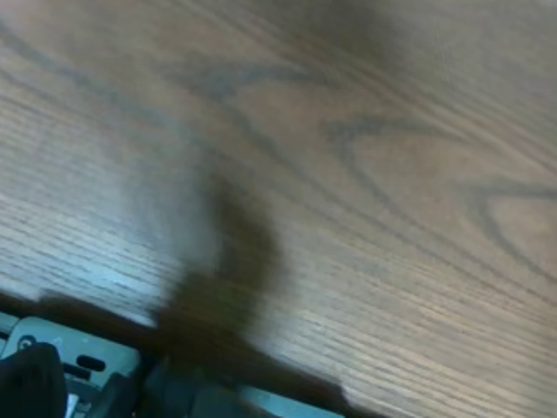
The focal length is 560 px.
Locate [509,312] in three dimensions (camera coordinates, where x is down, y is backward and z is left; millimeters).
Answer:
(74, -392, -167)

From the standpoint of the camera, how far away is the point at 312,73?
373 millimetres

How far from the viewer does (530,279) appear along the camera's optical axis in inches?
15.59

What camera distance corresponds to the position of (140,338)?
13.66 inches

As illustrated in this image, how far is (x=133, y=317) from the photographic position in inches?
13.64

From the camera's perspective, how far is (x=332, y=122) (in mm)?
374

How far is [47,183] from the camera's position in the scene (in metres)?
0.341

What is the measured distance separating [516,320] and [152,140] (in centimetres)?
28.1

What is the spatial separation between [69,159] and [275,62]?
5.59 inches

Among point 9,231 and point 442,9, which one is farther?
point 442,9

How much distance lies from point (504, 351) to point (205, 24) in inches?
12.02

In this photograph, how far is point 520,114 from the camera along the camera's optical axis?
401 millimetres

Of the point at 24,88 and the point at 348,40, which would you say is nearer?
the point at 24,88

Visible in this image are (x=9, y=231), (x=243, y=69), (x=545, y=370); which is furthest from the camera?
(x=545, y=370)

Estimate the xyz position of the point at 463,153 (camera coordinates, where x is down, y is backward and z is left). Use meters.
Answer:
(-0.040, -0.391, -0.133)

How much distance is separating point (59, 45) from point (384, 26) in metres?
0.213

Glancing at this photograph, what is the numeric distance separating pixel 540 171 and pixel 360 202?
5.71 inches

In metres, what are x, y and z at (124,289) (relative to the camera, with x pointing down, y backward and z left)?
(0.048, -0.346, 0.091)

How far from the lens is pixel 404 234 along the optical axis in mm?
380

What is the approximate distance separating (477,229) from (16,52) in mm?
321

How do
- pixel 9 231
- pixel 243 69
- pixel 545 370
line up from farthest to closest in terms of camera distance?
pixel 545 370, pixel 243 69, pixel 9 231

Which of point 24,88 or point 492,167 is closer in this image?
point 24,88

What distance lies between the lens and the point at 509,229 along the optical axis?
395mm
